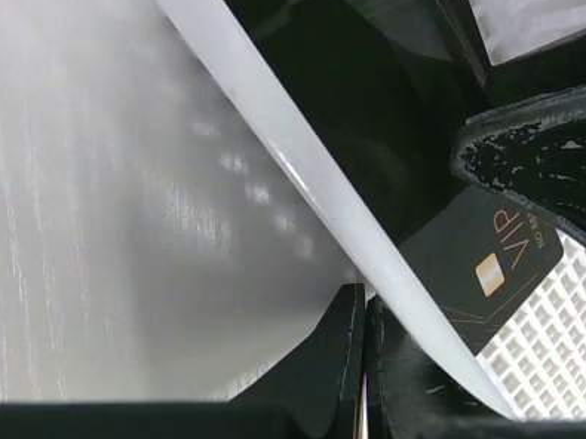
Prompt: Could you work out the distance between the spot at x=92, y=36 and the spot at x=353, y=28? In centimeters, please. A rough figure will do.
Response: Best guess: 6 cm.

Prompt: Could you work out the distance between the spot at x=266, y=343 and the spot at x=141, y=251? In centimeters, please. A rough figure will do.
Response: Best guess: 4 cm.

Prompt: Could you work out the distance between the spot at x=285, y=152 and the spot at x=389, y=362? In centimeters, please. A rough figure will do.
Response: Best guess: 4 cm.

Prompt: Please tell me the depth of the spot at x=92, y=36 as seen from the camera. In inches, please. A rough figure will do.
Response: 5 in or so.

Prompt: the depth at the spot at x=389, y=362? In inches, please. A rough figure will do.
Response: The depth is 4 in.

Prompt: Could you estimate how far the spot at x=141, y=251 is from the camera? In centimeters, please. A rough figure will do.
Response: 13 cm from the camera.

